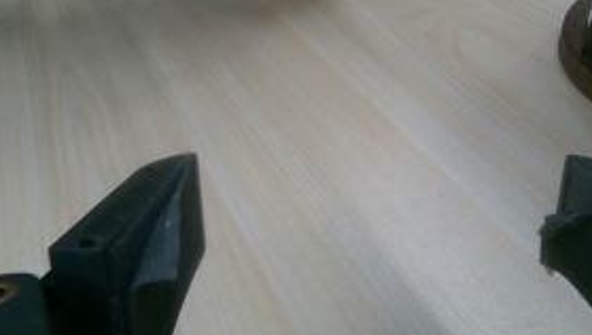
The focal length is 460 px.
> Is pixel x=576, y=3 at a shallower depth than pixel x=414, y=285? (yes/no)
no
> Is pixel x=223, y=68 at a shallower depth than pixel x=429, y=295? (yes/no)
no
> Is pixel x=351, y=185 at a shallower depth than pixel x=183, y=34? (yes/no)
yes
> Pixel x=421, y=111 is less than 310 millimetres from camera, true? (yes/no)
yes
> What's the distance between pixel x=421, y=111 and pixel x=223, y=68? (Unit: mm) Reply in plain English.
That's roughly 111 millimetres.
